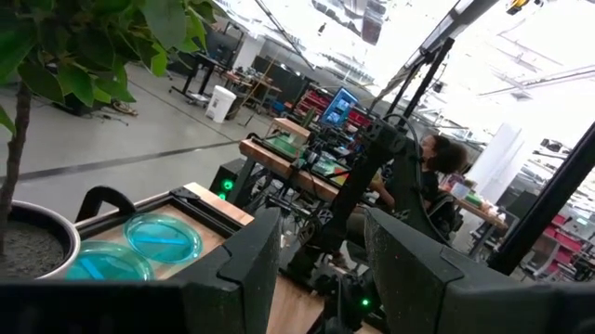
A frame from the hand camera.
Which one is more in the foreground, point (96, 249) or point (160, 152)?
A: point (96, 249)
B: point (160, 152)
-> A
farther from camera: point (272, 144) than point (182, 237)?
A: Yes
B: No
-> A
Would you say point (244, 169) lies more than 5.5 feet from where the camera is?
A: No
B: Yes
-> B
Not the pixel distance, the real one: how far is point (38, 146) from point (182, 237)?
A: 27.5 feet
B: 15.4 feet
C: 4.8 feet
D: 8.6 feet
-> D
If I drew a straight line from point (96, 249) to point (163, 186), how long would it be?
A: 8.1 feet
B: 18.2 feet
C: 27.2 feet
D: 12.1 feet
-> A
